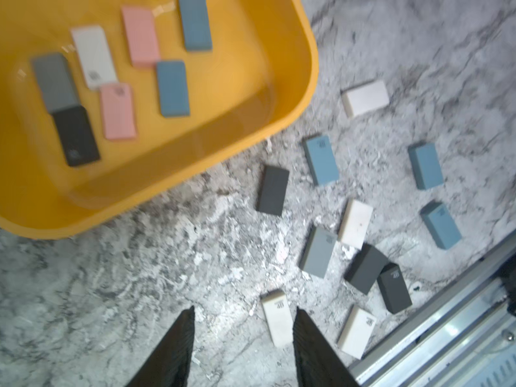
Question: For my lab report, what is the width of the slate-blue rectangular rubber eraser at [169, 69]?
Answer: It measures about 0.025 m.

